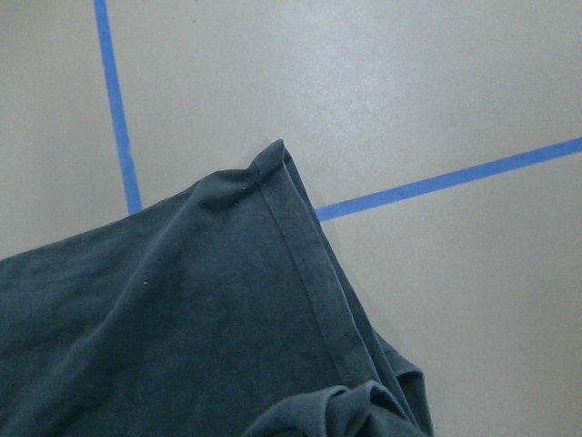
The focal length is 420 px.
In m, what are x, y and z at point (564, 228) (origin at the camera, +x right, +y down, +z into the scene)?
(0.184, 0.007, 0.284)

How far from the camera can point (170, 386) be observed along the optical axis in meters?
0.255

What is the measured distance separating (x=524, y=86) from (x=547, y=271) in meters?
0.141

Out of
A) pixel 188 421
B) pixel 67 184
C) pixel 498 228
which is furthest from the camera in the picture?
pixel 67 184

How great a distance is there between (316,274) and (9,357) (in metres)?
0.201

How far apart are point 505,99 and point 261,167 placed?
7.43 inches

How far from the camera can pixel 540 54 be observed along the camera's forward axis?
1.064 feet

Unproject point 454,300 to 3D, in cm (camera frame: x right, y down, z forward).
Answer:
(10.5, 5.4, 27.2)

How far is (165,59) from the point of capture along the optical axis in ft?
1.097

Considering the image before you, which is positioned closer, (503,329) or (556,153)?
(503,329)

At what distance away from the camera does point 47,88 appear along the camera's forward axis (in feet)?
1.084

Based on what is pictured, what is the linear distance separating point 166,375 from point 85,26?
0.936 ft

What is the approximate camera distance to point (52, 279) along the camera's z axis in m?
0.279

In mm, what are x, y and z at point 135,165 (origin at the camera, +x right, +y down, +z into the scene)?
(-114, -38, 308)

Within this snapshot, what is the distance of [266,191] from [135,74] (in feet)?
0.480

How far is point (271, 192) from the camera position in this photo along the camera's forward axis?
29.5cm

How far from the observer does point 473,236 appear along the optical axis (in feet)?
0.932

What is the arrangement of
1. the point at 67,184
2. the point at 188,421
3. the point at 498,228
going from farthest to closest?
1. the point at 67,184
2. the point at 498,228
3. the point at 188,421

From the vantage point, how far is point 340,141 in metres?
0.308

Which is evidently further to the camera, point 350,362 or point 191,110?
point 191,110

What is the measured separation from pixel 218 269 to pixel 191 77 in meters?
0.155

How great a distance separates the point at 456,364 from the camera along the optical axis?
0.857 ft

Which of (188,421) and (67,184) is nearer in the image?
(188,421)
